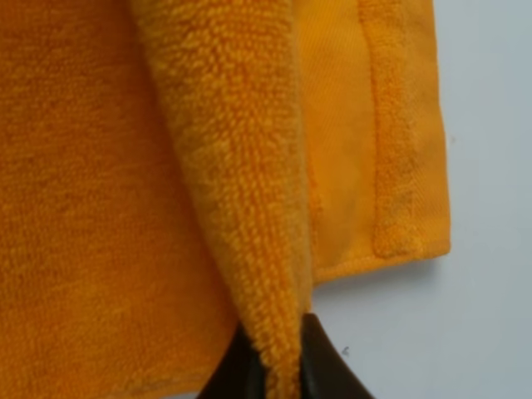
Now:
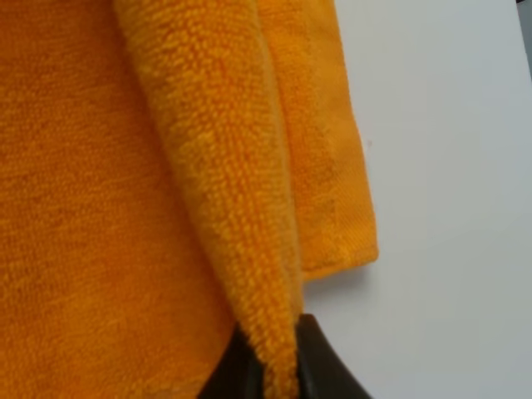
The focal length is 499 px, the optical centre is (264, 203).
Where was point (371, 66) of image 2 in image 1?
[474, 65]
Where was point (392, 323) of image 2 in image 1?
[474, 318]
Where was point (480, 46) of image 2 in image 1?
out of view
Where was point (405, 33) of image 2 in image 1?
[510, 33]
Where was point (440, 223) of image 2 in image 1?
[530, 223]
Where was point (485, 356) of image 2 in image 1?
out of view
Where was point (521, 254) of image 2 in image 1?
out of view
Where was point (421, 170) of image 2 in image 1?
[516, 170]
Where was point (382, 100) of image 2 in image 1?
[483, 99]
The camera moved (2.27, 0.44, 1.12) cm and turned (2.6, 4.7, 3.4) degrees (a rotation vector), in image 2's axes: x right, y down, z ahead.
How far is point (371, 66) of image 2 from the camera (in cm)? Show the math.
In image 1: (474, 65)
Lens distortion: small
Corrected for the turn = (474, 65) rotated by (-2.6, -4.7, -3.4) degrees = (418, 82)
Disparity in x = 418 - 371 = 47 px
Pixels from centre = 418 - 264 = 154 px
Depth = (focal length * move right - pixels from centre * move ahead) / disparity = (499 * 2.27 - 154 * 1.12) / 47 = (1132.73 - 172.48) / 47 = 960.25 / 47 = 20.4 cm
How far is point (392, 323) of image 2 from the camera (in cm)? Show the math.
In image 1: (474, 318)
Lens distortion: small
Corrected for the turn = (474, 318) rotated by (-2.6, -4.7, -3.4) degrees = (436, 327)
Disparity in x = 436 - 392 = 44 px
Pixels from centre = 436 - 264 = 172 px
Depth = (focal length * move right - pixels from centre * move ahead) / disparity = (499 * 2.27 - 172 * 1.12) / 44 = (1132.73 - 192.64) / 44 = 940.09 / 44 = 21.4 cm
